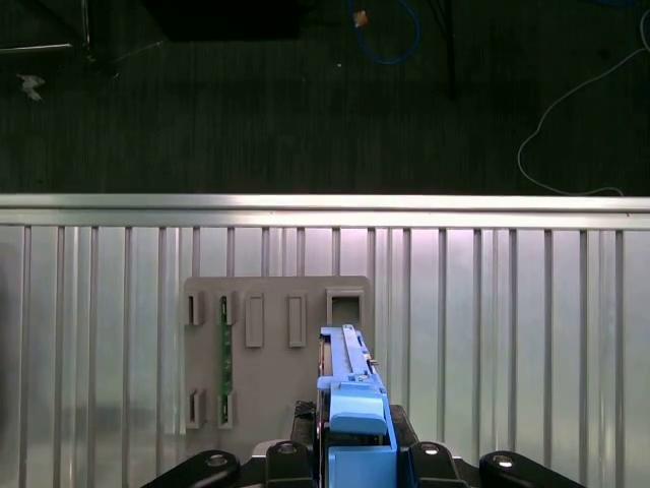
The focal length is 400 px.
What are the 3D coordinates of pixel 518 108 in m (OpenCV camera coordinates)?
(0.608, -0.443, 1.255)

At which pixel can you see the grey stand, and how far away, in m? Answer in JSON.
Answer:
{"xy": [269, 386], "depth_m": 0.442}

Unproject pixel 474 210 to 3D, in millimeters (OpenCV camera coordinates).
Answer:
(168, -43, 450)

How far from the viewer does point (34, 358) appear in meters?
0.457

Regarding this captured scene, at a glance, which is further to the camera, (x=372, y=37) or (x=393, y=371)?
(x=372, y=37)

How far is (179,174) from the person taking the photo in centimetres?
126.6

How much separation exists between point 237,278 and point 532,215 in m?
0.338

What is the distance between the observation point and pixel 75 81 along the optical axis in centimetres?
127.3

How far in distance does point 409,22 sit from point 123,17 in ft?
2.991

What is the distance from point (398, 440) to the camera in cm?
12.3

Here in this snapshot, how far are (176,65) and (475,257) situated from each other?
1.195 metres

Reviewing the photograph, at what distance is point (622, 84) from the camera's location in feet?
4.125

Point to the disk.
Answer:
[345,356]

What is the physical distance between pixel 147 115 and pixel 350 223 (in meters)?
1.084

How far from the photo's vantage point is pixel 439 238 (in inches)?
17.81

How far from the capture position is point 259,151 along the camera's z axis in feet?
4.140

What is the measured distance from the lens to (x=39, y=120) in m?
1.276
